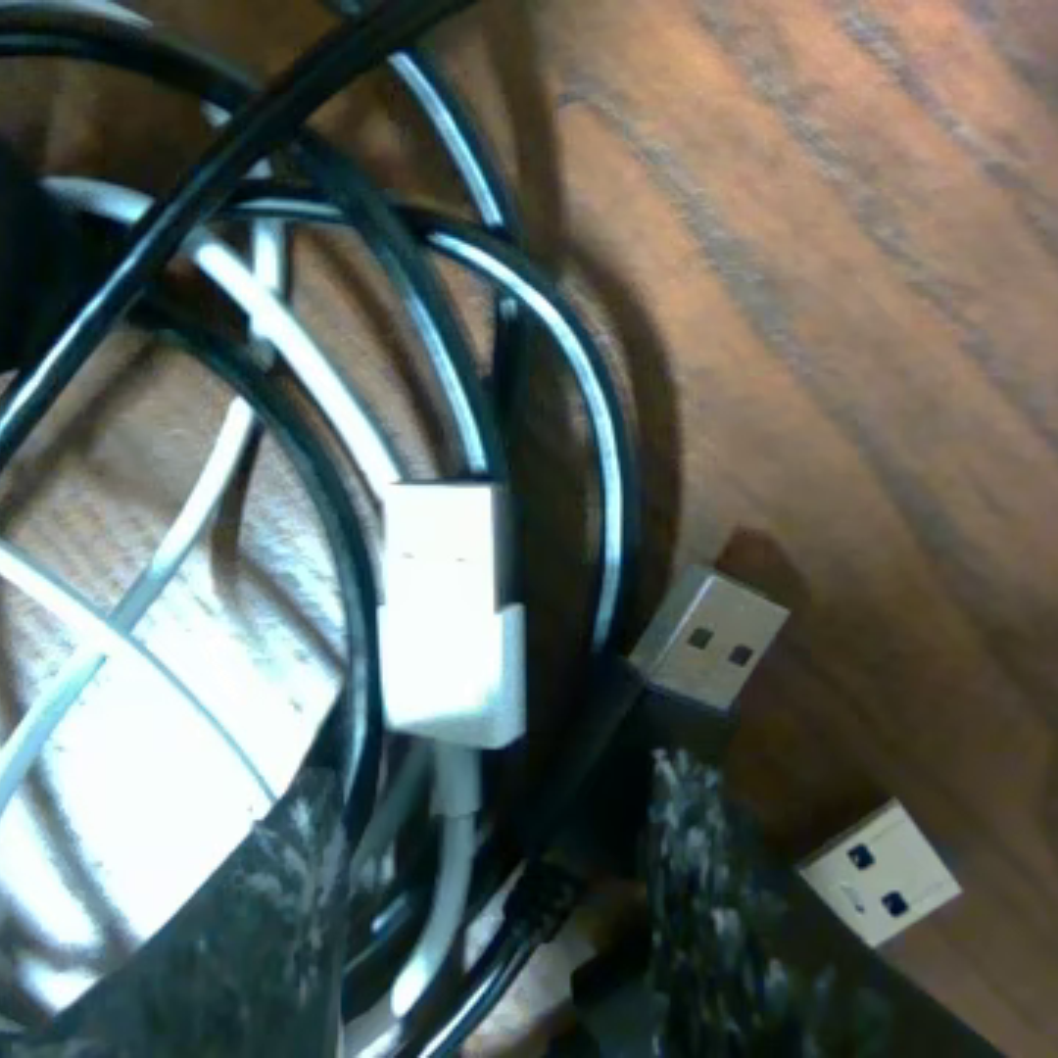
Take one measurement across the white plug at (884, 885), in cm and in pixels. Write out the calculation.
Real span ~ 1.1 cm
Endpoints: (847, 833), (912, 924)
Span in the image = sqrt((912 - 847)**2 + (924 - 833)**2) = 112 px
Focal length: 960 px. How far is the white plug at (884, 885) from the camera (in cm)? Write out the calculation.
Distance = focal length * real span / span in the image = 960 * 1.1 / 112 = 9.4 cm
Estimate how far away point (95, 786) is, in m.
0.118
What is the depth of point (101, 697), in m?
0.118
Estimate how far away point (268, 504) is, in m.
0.113
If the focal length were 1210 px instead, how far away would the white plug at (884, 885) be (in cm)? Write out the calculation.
Distance = focal length * real span / span in the image = 1210 * 1.1 / 112 = 11.9 cm
